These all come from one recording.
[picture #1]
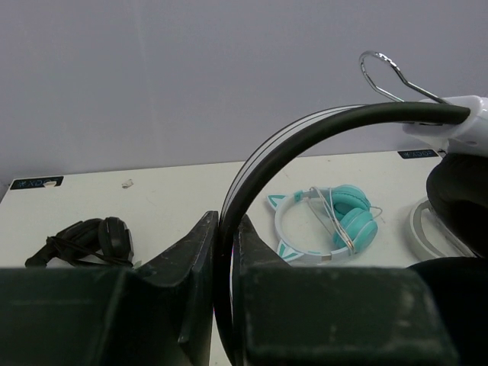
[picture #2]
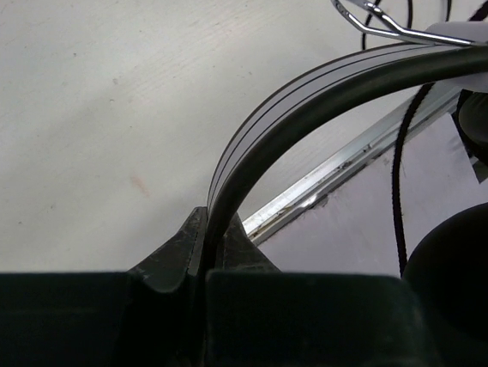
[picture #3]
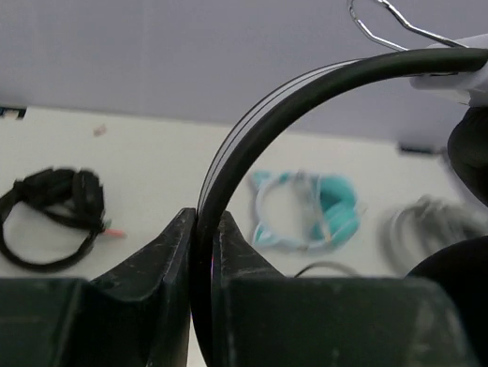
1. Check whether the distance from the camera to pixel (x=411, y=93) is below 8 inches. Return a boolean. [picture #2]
False
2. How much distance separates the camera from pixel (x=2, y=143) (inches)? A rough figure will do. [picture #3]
26 inches.
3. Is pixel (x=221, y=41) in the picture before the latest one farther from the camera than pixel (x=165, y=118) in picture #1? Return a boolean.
False
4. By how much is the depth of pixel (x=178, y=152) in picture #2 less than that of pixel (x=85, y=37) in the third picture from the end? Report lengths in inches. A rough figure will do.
6 inches.
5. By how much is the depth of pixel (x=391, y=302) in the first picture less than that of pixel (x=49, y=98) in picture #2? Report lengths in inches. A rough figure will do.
11 inches.
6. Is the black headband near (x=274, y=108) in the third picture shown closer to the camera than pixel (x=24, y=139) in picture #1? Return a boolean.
True
